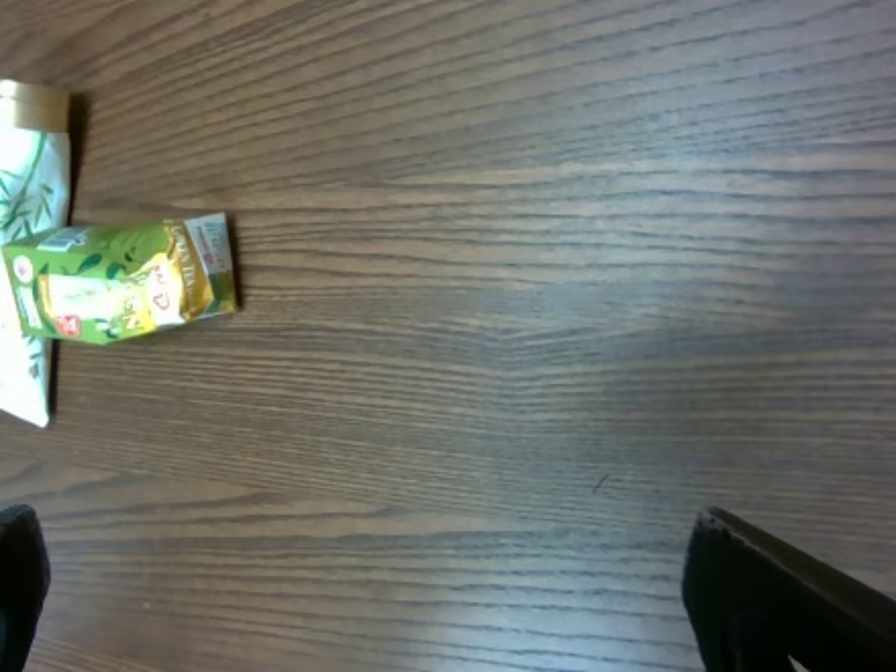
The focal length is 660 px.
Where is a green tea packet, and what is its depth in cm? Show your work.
Pixel: (111, 282)
Opposite edges: (113, 227), (128, 336)
Apparent size = √((128 - 113)² + (336 - 227)²) = 110 px
Physical size ≈ 6.1 cm
Depth = focal length · physical size / apparent size = 660 · 6.1 / 110 = 36.6 cm
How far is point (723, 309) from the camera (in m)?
0.27
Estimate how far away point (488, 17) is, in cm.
30.2
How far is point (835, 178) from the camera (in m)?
0.25
